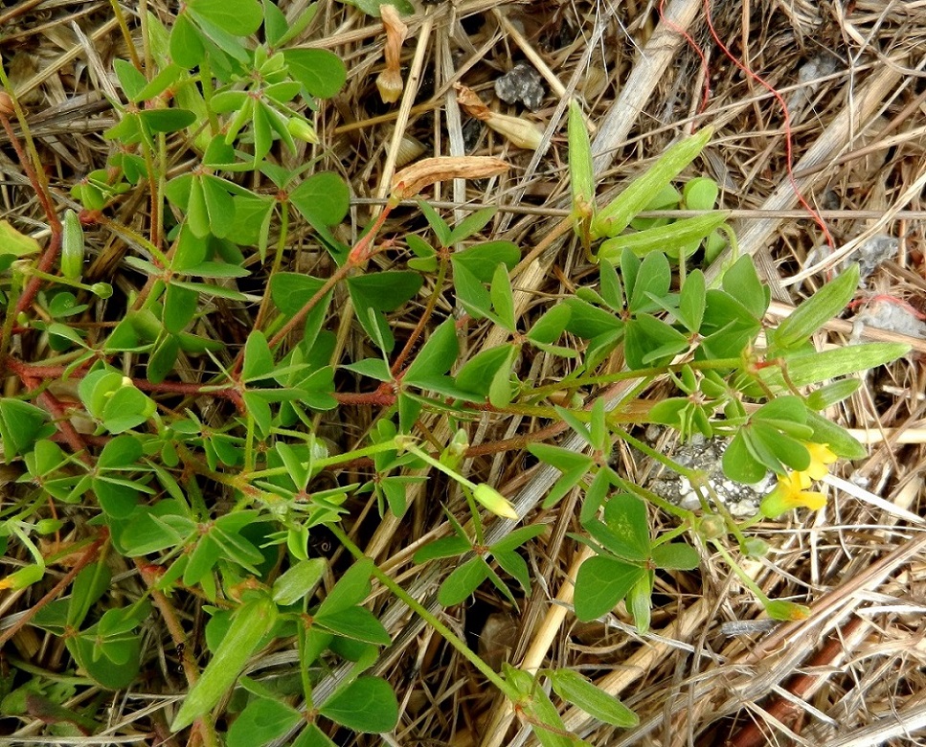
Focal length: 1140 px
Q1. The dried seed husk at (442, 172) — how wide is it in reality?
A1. approximately 0.003 m

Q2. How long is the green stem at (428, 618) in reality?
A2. approximately 0.035 m

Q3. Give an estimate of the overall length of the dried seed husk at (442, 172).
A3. approximately 0.016 m

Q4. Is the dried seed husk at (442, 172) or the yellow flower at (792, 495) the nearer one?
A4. the yellow flower

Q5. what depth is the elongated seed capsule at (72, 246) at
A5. approximately 0.163 m

